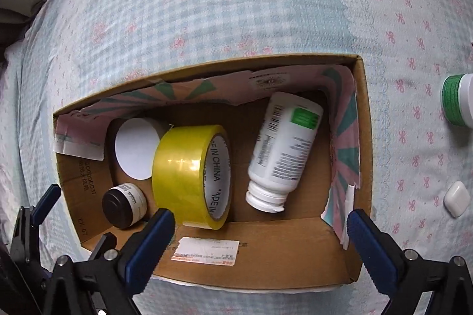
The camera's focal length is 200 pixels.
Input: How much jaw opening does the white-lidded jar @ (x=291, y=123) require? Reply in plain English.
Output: A gripper closing on the white-lidded jar @ (x=291, y=123) needs an opening of about 4.7 centimetres.
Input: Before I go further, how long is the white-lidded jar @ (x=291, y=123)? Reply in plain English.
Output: Along its longest axis, the white-lidded jar @ (x=291, y=123) measures 10.9 centimetres.
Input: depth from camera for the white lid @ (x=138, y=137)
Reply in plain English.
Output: The white lid @ (x=138, y=137) appears at a camera distance of 19.3 centimetres.
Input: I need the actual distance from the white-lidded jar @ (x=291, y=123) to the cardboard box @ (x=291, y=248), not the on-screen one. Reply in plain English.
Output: A string stretched from the white-lidded jar @ (x=291, y=123) to the cardboard box @ (x=291, y=248) would measure 11.4 centimetres.
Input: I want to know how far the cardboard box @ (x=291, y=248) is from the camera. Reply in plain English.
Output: The photo places the cardboard box @ (x=291, y=248) at a depth of 17.4 centimetres.
